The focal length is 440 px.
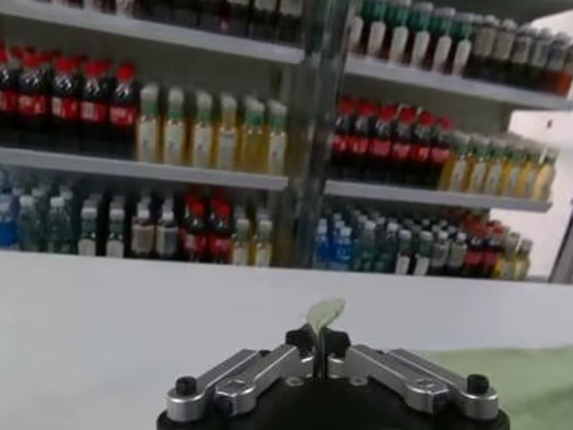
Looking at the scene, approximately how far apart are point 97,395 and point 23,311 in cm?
12.3

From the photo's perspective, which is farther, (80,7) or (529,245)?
(529,245)

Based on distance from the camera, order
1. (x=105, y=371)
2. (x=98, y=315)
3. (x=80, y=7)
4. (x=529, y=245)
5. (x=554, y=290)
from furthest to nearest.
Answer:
1. (x=529, y=245)
2. (x=80, y=7)
3. (x=554, y=290)
4. (x=98, y=315)
5. (x=105, y=371)

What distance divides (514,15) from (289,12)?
1.021 meters

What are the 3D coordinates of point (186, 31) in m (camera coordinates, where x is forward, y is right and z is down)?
(1.166, -0.260, -0.476)

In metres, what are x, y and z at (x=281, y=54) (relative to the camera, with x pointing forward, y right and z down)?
(1.246, -0.013, -0.446)

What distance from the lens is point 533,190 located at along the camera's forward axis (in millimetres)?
1563

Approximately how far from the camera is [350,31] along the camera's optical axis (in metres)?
1.173

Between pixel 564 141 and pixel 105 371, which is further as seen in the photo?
pixel 564 141

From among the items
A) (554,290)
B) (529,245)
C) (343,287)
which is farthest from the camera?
(529,245)

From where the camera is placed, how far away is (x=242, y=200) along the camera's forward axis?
1.539 metres

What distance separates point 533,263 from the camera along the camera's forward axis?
245.7 cm

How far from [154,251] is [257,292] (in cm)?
92.8

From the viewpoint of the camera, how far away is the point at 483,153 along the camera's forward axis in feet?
4.837

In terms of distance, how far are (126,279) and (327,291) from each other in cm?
20.7

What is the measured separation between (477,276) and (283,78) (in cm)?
99.5

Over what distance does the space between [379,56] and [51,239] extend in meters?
1.094

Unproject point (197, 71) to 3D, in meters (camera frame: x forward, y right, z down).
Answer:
(1.496, -0.298, -0.477)

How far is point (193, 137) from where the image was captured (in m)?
1.259

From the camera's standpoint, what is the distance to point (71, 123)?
1.175 m

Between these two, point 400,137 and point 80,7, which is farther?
point 400,137

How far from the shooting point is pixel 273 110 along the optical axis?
130.3cm

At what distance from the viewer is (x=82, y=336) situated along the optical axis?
339 mm
